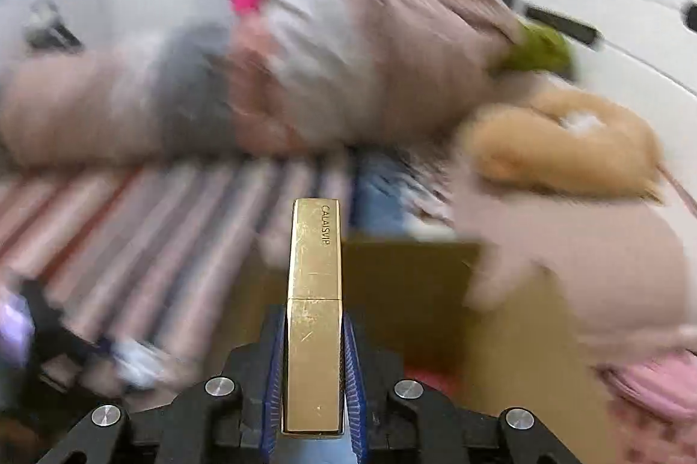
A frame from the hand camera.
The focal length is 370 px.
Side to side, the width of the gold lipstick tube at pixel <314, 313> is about 1.8 centimetres.
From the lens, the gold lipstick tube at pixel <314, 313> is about 11.9 centimetres away.
